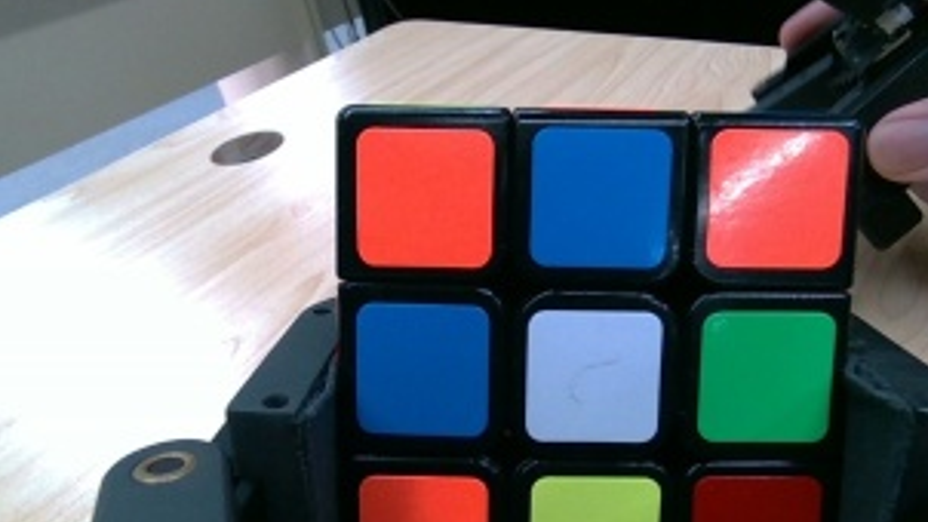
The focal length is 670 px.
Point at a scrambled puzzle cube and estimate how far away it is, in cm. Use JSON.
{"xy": [597, 256], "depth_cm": 7.7}
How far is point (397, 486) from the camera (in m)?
0.08
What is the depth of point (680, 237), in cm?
7.8
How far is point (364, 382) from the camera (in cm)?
8.0
